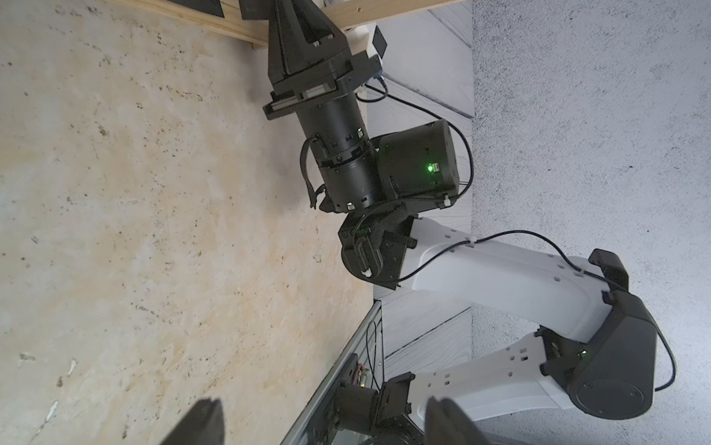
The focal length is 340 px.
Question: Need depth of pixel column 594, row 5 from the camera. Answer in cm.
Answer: 63.4 cm

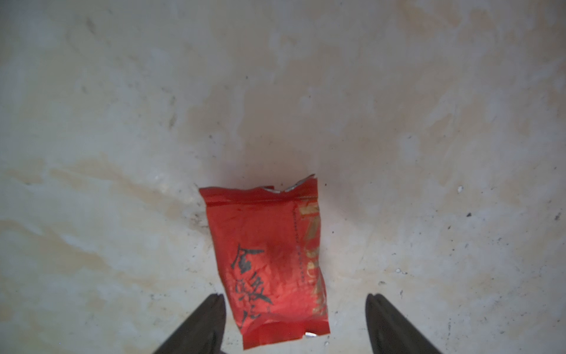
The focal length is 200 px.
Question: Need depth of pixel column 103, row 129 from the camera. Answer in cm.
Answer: 8.9 cm

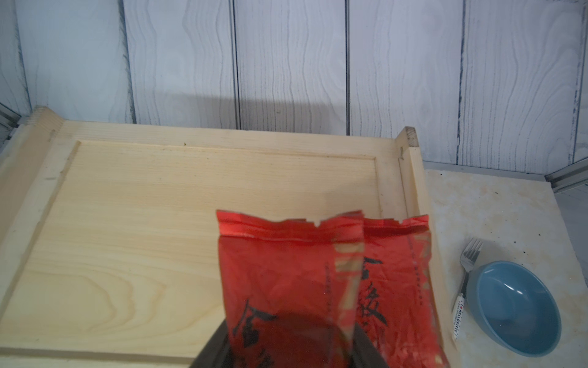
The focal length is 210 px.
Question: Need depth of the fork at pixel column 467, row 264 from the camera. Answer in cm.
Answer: 35.5 cm

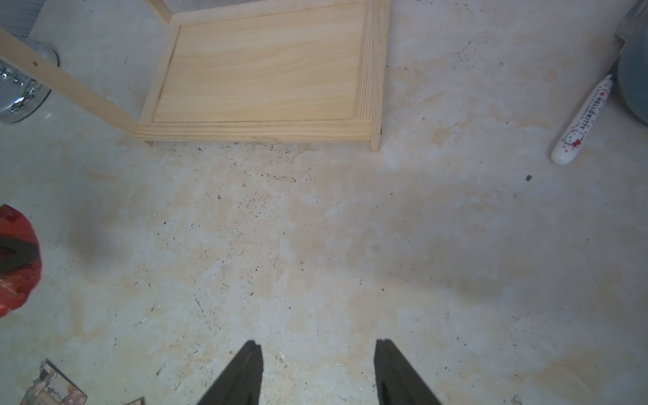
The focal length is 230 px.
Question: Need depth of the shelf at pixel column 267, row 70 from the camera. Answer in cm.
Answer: 26.3 cm

